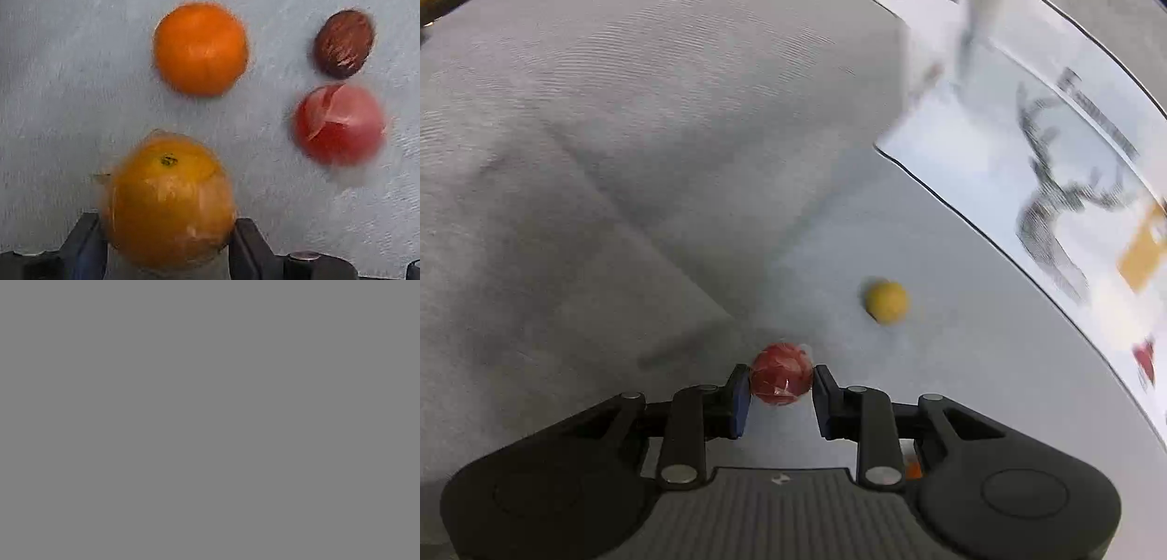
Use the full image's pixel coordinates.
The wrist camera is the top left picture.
> Please tell me whether the dark brown fruit at [344, 42] or the red fruit at [338, 124] is farther from the camera.
dark brown fruit
> Looking at the red fruit at [338, 124], how wide is it? (in inches) Just the number.
1.3
> please estimate depth for the wrapped orange at [168, 201]
(in inches) Just the number.
5.1
